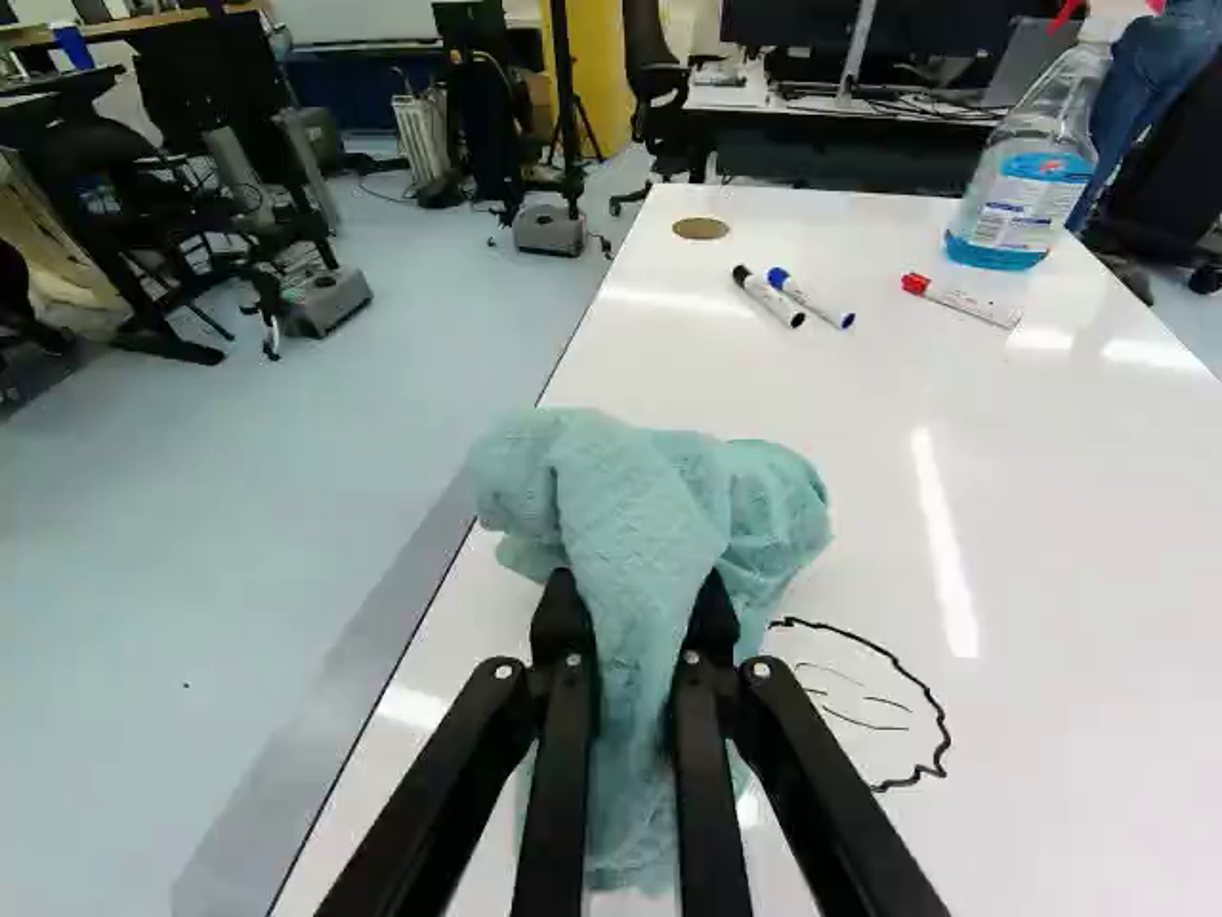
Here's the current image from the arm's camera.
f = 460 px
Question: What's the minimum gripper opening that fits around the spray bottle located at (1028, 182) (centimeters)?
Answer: 10.7 cm

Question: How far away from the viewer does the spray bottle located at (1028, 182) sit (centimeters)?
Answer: 47.2 cm

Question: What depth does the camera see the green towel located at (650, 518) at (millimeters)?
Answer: 145 mm

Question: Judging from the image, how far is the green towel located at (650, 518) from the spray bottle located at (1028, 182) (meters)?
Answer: 0.622 m

